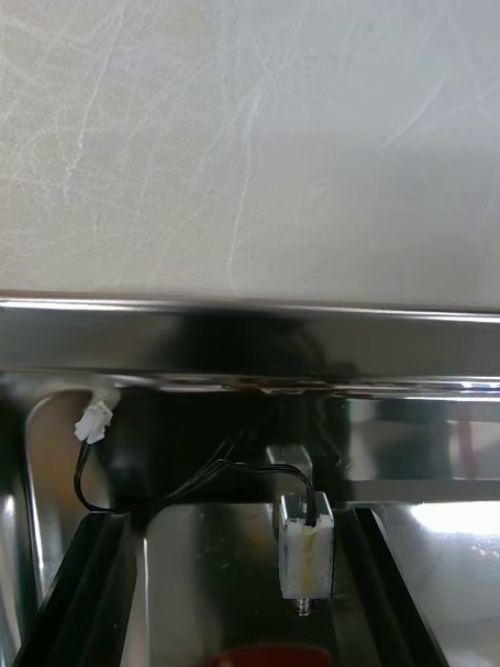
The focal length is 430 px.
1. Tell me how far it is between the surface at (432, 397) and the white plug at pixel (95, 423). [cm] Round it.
8 cm.
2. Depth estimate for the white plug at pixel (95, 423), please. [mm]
100 mm.
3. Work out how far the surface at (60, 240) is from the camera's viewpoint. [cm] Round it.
9 cm.
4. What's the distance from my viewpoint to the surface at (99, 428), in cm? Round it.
10 cm.
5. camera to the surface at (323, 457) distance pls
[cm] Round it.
11 cm.
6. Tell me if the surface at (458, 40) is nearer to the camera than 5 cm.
No.
